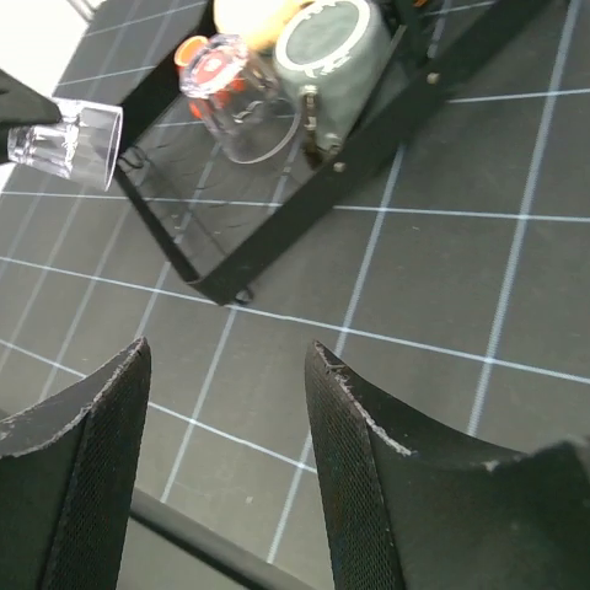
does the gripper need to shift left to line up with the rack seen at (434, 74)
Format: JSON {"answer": false}
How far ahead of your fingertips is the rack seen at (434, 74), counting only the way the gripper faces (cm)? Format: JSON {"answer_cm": 27.5}
